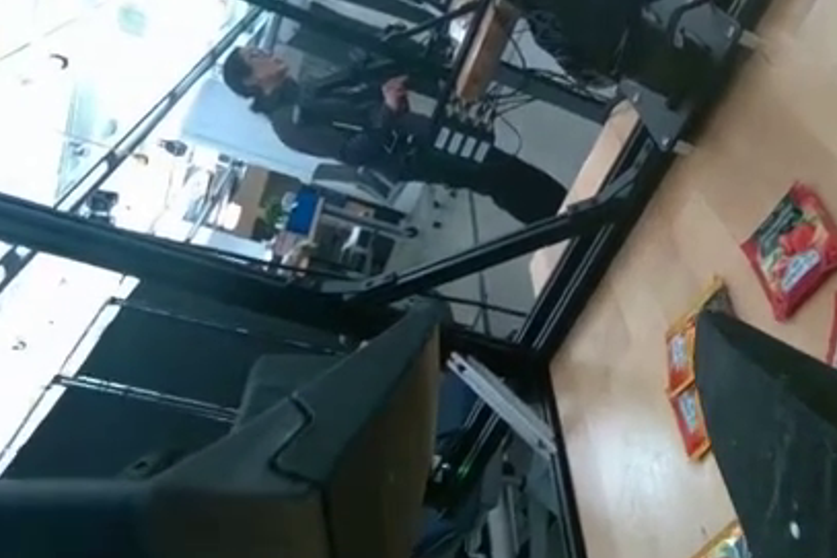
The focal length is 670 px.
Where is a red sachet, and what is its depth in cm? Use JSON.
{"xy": [794, 250], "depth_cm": 43.4}
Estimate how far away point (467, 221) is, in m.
4.656
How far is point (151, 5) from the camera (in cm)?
439.2
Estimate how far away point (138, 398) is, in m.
2.645
